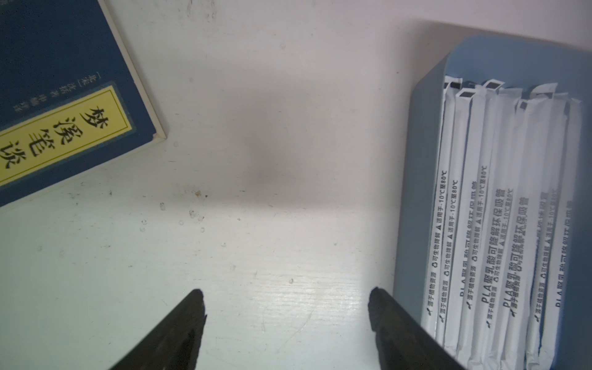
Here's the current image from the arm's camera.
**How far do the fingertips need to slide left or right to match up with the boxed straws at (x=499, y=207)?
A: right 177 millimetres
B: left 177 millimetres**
A

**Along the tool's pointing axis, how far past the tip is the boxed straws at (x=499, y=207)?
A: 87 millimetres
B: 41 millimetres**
A

